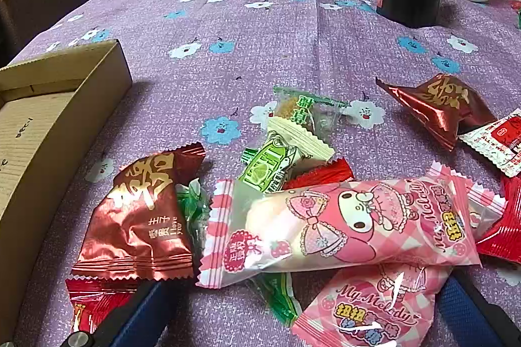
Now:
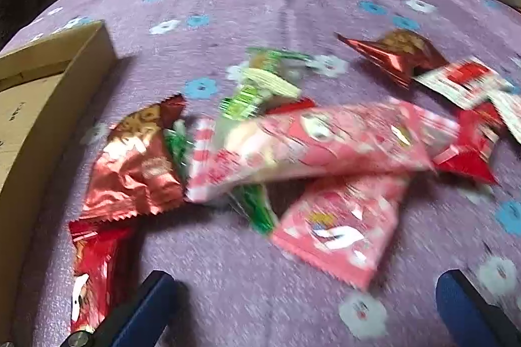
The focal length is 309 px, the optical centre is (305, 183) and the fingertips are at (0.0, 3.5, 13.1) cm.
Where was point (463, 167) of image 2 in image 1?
[507, 250]
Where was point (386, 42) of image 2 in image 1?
[429, 90]
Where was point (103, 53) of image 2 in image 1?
[117, 75]
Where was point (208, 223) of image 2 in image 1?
[220, 298]
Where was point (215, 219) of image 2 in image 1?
[228, 295]
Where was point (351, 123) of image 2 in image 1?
[395, 208]
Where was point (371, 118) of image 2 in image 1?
[416, 199]
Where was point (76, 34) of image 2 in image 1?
[90, 50]
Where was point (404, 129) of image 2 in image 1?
[452, 213]
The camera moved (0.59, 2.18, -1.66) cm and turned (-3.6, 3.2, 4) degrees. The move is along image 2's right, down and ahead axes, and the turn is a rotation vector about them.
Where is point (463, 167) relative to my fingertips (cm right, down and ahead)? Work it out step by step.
Match in image 1: (507, 250)
Lens distortion: too large to triangulate
Depth by eye ≈ 12.1 cm
Right of the camera ≈ 6.8 cm
Down from the camera ≈ -0.7 cm
From the fingertips = (right, down, depth) - fingertips = (6.8, -0.7, 12.1) - (0.0, 3.5, 13.1) = (6.8, -4.2, -1.0) cm
Would closing now pinch that exact spot? no
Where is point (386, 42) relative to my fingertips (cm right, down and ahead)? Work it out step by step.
Match in image 1: (429, 90)
Lens distortion: too large to triangulate
Depth by eye ≈ 17.2 cm
Right of the camera ≈ 5.0 cm
Down from the camera ≈ -8.7 cm
From the fingertips = (right, down, depth) - fingertips = (5.0, -8.7, 17.2) - (0.0, 3.5, 13.1) = (5.0, -12.2, 4.1) cm
Would closing now pinch that exact spot? no
